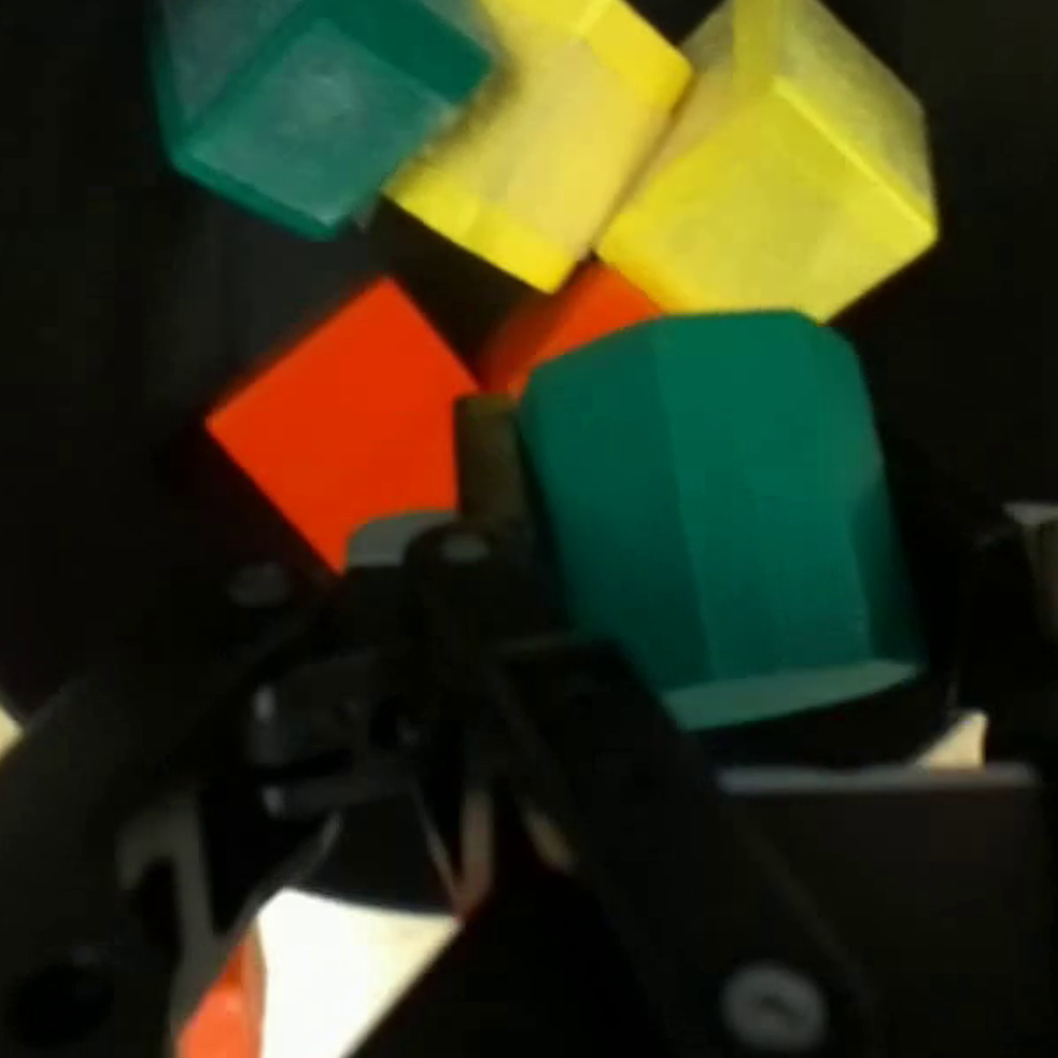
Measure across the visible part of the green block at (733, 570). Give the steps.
Actual size ≈ 4.6 cm
Edge pixels: (671, 317), (770, 720)
Apparent size = √((770 - 671)² + (720 - 317)²) = 415 px
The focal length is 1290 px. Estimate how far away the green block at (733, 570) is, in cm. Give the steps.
Distance from the camera = focal length × actual size / apparent size = 1290 × 4.6 / 415 = 14.3 cm
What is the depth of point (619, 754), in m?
0.09
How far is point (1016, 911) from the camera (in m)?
0.08
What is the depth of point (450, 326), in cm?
22.5
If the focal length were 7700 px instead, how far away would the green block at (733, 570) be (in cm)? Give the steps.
Distance from the camera = focal length × actual size / apparent size = 7700 × 4.6 / 415 = 85.3 cm
